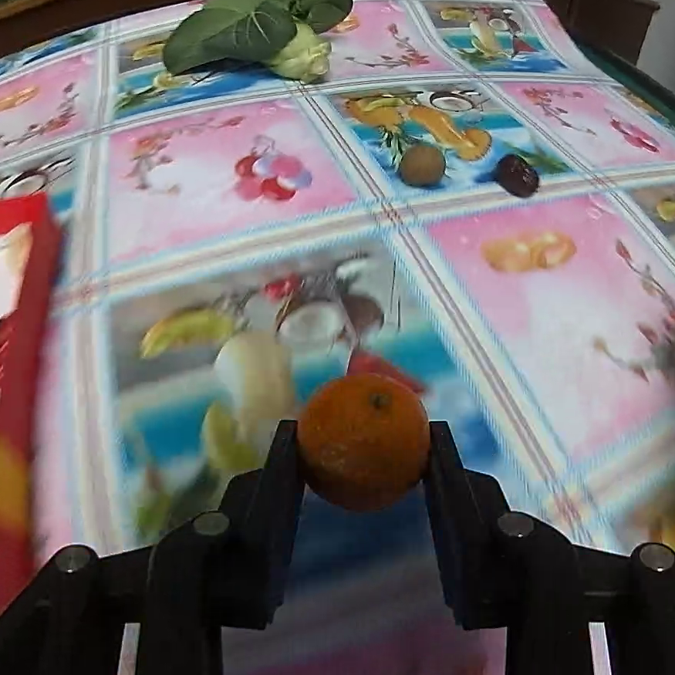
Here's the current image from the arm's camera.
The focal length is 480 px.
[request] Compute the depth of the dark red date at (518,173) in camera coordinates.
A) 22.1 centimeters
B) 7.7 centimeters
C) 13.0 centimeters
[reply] A) 22.1 centimeters
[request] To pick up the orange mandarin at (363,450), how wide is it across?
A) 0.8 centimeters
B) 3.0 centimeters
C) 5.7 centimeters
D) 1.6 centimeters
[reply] B) 3.0 centimeters
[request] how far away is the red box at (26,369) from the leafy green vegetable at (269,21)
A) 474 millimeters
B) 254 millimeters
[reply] B) 254 millimeters
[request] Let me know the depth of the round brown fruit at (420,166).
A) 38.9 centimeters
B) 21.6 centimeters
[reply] B) 21.6 centimeters
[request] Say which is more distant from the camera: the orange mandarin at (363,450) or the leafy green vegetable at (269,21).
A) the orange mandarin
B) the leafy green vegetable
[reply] B) the leafy green vegetable
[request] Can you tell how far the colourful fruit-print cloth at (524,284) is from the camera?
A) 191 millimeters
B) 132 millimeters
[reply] A) 191 millimeters
